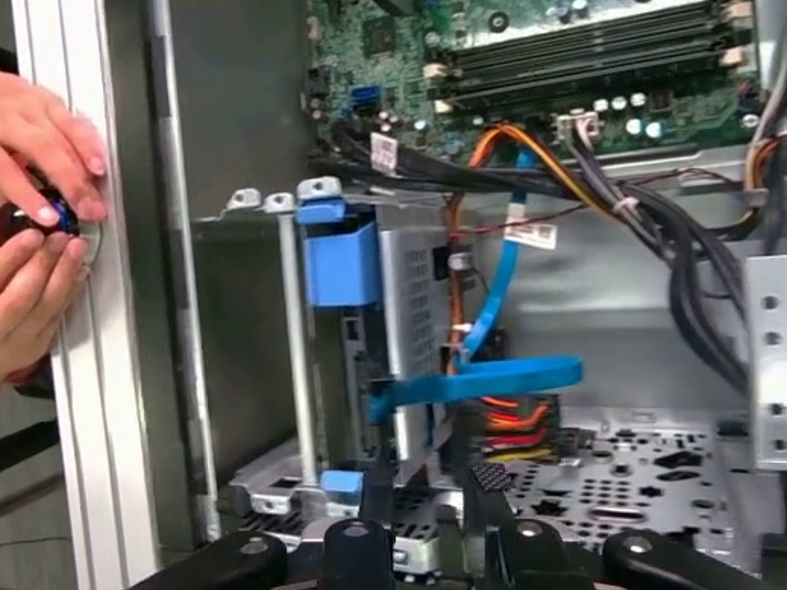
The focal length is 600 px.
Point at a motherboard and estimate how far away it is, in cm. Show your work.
Location: (552, 9)
Edge pixels: (308, 24), (752, 24)
Apparent size = 752 - 308 = 444 px
Actual size ≈ 24.4 cm
Depth = focal length · actual size / apparent size = 600 · 24.4 / 444 = 33.0 cm
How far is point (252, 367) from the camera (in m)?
0.300
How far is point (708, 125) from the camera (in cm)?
29.8
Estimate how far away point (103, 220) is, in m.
0.483
